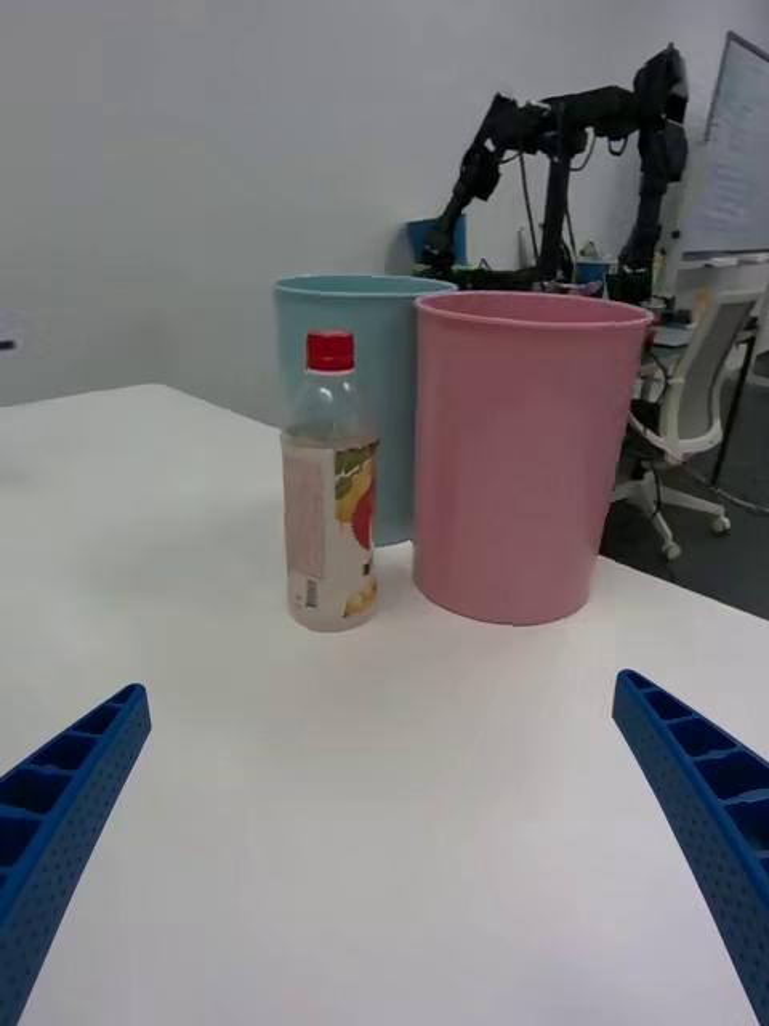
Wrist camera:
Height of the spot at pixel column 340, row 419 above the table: 15.6 centimeters
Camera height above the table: 27.6 centimeters
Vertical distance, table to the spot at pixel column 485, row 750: 0.0 centimeters
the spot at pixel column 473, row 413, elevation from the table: 15.9 centimeters
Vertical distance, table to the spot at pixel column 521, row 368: 19.2 centimeters
